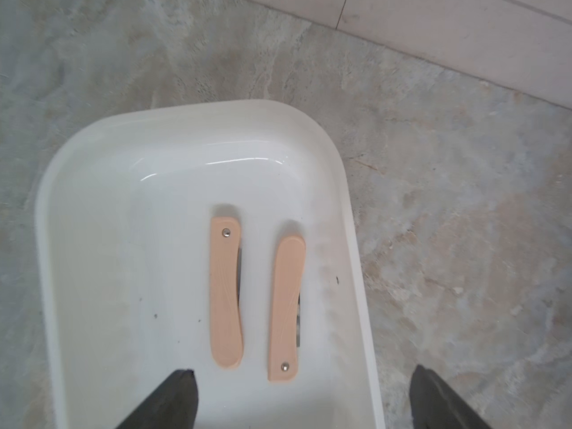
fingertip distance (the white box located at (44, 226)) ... 14 centimeters
